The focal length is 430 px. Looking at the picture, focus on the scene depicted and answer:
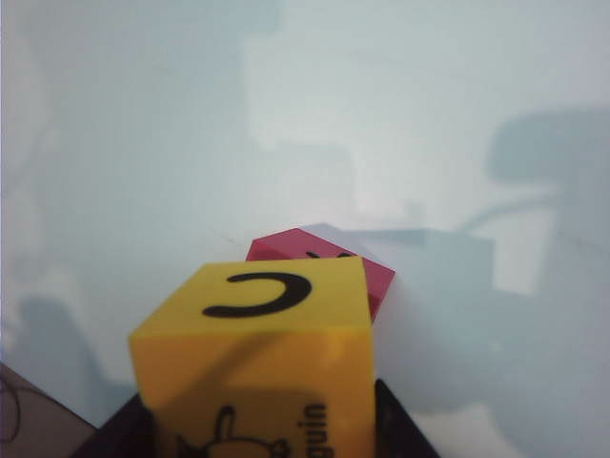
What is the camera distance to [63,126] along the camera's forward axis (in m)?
0.23

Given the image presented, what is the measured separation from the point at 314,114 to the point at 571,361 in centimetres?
14.5

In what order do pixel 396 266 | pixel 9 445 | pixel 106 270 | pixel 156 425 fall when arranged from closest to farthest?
pixel 156 425 < pixel 396 266 < pixel 106 270 < pixel 9 445

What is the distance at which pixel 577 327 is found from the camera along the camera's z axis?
168mm

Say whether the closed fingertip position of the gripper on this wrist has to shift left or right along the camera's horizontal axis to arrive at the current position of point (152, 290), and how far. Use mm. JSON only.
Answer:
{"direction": "left", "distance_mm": 74}

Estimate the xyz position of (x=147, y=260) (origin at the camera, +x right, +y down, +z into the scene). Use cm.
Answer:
(-8.6, 1.7, 22.8)

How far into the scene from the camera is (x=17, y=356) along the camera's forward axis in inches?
10.43

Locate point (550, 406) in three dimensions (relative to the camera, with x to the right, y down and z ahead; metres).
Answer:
(0.096, 0.072, 0.174)

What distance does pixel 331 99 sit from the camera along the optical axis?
18.9 centimetres

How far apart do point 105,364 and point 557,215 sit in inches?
9.34

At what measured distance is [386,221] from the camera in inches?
7.36

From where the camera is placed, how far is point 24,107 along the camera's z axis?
0.24m

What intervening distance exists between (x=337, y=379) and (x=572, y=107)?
0.453 feet

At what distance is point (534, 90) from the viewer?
0.538 ft

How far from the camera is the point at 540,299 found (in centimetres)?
17.1

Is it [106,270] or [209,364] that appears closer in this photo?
[209,364]

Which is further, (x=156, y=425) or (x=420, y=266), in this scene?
(x=420, y=266)

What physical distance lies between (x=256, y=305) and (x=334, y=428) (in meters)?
0.03

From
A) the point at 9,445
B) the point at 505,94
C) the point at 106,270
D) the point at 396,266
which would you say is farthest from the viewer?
the point at 9,445

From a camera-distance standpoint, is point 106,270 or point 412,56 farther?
point 106,270

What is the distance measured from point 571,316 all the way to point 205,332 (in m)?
0.14

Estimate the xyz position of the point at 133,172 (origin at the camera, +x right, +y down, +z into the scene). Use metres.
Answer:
(-0.091, -0.029, 0.225)

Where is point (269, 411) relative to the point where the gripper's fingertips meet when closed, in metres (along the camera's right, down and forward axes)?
(0.000, 0.002, -0.003)

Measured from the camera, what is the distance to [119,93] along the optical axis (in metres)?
0.22

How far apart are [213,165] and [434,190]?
104mm

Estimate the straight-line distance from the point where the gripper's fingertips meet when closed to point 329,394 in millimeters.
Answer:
14

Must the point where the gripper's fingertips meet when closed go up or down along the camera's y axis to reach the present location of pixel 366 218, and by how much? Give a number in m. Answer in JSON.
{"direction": "up", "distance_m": 0.041}
